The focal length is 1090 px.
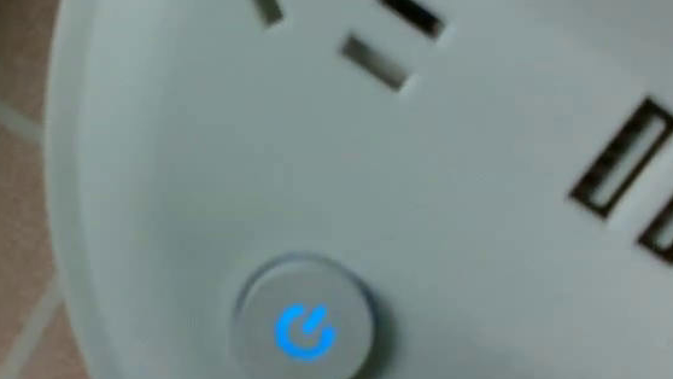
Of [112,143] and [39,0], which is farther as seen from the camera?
[39,0]

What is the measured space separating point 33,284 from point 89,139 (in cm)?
4.1

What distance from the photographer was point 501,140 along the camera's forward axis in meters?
0.122

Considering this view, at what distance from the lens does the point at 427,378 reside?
127 mm

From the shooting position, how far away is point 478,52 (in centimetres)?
12.1

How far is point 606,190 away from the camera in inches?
4.87

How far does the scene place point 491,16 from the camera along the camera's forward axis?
12.0cm

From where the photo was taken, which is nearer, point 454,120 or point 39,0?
point 454,120

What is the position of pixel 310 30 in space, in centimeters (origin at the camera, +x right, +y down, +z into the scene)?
(-0.3, -1.7, 12.0)

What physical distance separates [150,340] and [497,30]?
5.2 centimetres

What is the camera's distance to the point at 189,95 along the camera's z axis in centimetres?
12.1

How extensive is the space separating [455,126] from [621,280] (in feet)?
0.083

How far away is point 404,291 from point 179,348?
2.7 centimetres

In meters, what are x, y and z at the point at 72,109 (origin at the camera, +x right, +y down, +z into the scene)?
(-0.030, -0.009, 0.124)

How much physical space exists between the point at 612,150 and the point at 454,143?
0.017 metres

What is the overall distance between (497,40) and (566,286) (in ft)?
0.093

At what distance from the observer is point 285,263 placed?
0.124 meters

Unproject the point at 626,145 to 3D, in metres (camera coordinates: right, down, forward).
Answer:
(0.031, -0.005, 0.123)

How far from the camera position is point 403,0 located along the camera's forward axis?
0.121m

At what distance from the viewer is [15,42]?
0.149 m

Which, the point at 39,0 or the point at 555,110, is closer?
the point at 555,110
